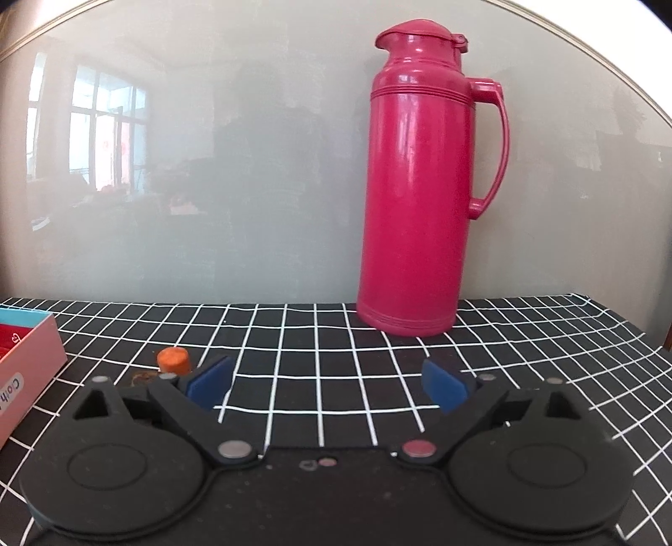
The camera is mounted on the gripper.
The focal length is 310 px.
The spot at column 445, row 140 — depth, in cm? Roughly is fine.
29 centimetres

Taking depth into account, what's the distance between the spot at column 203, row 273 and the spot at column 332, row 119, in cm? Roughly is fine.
29 centimetres

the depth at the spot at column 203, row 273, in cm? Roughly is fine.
44 centimetres

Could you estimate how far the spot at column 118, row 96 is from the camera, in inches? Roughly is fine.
13 inches

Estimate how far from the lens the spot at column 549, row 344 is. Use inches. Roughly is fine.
13 inches

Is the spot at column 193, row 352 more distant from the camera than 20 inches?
no

